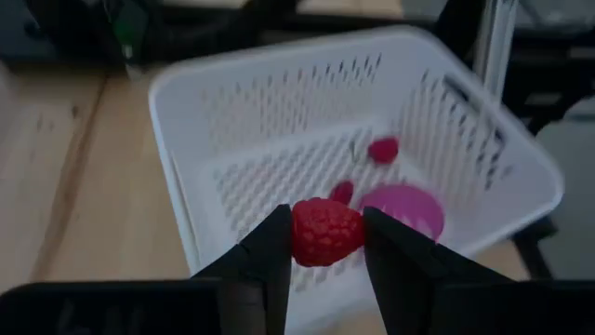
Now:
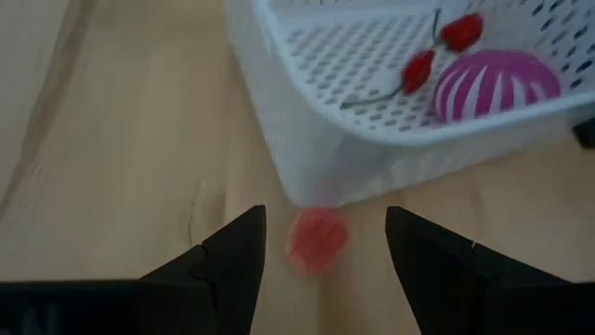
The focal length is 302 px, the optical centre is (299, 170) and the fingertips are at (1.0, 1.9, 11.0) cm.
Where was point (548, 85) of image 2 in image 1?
[432, 223]
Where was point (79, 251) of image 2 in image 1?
out of view
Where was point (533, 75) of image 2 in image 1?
[419, 214]
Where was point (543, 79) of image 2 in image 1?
[427, 217]
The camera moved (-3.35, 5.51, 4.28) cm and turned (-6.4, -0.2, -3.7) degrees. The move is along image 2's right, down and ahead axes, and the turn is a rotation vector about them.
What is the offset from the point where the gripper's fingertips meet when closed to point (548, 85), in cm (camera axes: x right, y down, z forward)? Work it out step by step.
Same point in image 1: (432, 223)
Lens distortion: small
With the camera's turn undone = (432, 223) rotated by (6.4, 0.2, 3.7) degrees = (429, 197)
Shift in x = 429 - 548 = -119 px
Pixels from centre = 429 - 299 = 130 px
Depth = (focal length * move right - pixels from centre * move ahead) / shift = (302 * (-3.35) - 130 * 4.28) / (-119) = (-1011.7 - 556.4) / (-119) = -1568.1 / (-119) = 13.2 cm
Right of the camera = (x - centre x) * depth / focal length = (548 - 299) * 13.2 / 302 = 10.9 cm
Down from the camera = (y - centre y) * depth / focal length = (85 - 170) * 13.2 / 302 = -3.7 cm
Offset = (right, down, depth) - fingertips = (10.9, -3.7, 13.2) - (1.0, 1.9, 11.0) = (9.9, -5.6, 2.2) cm
Is that point where the fingertips would close? no
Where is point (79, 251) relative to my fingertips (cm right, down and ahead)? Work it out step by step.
Same point in image 1: out of view, so can't triangulate
Depth by eye: about 12.2 cm
Right of the camera = (x - centre x) * depth / focal length = (79 - 299) * 12.2 / 302 = -8.9 cm
Down from the camera = (y - centre y) * depth / focal length = (251 - 170) * 12.2 / 302 = 3.3 cm
Offset = (right, down, depth) - fingertips = (-8.9, 3.3, 12.2) - (1.0, 1.9, 11.0) = (-9.9, 1.4, 1.2) cm
Is that point where the fingertips would close? no
